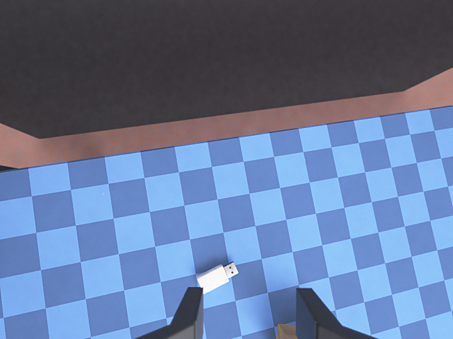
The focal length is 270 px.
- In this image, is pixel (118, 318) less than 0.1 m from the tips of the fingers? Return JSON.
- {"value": false}
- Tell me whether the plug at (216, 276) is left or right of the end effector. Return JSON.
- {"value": "left"}
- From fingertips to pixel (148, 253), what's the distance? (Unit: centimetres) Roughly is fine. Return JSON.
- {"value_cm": 17}
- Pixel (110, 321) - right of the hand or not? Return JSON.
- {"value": false}
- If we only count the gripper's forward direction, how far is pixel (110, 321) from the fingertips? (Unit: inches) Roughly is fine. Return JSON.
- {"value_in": 5}
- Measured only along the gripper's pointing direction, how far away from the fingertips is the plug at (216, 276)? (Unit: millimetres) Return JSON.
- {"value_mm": 143}
